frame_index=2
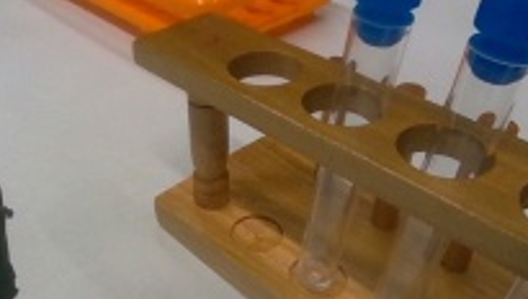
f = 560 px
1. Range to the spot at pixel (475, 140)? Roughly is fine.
roughly 13 cm
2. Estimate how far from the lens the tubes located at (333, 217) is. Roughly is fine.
roughly 17 cm
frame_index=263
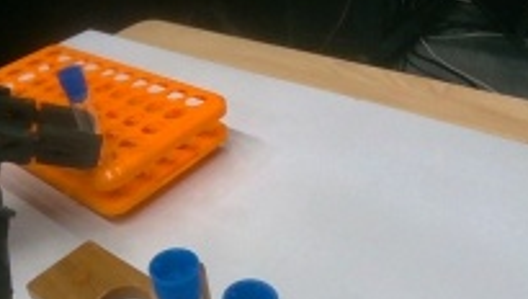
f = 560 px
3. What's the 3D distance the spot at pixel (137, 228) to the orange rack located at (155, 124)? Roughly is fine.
roughly 8 cm
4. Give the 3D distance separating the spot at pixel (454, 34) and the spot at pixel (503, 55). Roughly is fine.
roughly 22 cm
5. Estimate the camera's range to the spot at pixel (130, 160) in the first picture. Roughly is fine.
roughly 27 cm
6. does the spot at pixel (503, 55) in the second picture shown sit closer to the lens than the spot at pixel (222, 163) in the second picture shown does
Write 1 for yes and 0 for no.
0
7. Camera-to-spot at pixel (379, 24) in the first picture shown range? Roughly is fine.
roughly 13 cm
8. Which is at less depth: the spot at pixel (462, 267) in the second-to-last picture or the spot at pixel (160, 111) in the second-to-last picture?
the spot at pixel (462, 267) in the second-to-last picture
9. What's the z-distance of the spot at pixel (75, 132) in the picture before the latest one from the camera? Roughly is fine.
roughly 29 cm
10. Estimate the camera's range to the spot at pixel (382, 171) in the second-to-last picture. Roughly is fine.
roughly 13 cm
